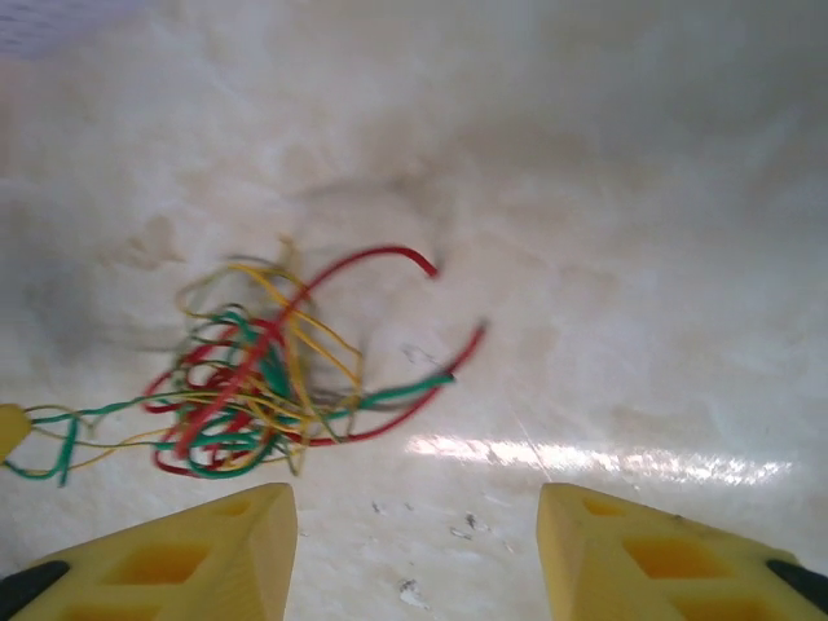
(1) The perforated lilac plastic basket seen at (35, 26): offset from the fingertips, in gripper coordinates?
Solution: left by 17.4 cm, up by 9.1 cm, forward by 19.9 cm
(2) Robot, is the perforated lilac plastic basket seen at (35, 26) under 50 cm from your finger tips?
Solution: yep
